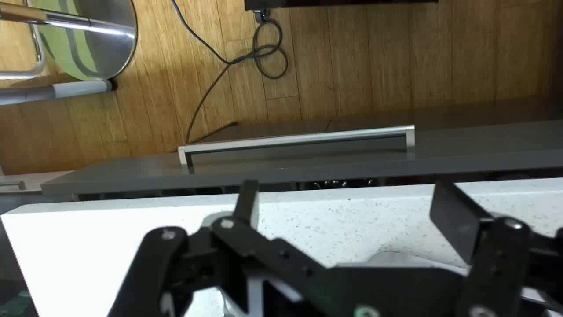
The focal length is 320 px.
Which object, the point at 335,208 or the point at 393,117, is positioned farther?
the point at 393,117

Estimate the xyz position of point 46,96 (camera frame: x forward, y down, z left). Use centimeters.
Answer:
(133.3, -26.3, 97.8)

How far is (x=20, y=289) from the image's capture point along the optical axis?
1114 mm

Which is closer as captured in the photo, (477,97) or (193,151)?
(193,151)

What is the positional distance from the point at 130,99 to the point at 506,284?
154.5 cm

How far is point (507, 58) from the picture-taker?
3.485 ft

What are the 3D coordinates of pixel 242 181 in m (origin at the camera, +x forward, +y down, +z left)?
(0.448, 0.030, 0.058)

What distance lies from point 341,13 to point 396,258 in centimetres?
99.7

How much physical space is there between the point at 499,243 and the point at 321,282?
0.060m

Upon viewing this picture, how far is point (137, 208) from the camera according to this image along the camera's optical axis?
1.435 feet

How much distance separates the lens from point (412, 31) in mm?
1100

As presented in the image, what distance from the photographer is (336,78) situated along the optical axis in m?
1.200

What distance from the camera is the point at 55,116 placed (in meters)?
1.512

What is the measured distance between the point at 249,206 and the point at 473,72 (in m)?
1.207

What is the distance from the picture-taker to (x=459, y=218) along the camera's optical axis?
0.136 m

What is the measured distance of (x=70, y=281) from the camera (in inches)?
19.81

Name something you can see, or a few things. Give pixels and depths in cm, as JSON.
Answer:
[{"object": "dark drawer", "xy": [480, 143], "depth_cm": 42.4}]

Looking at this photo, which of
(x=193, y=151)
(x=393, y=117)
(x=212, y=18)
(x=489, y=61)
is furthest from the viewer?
(x=212, y=18)
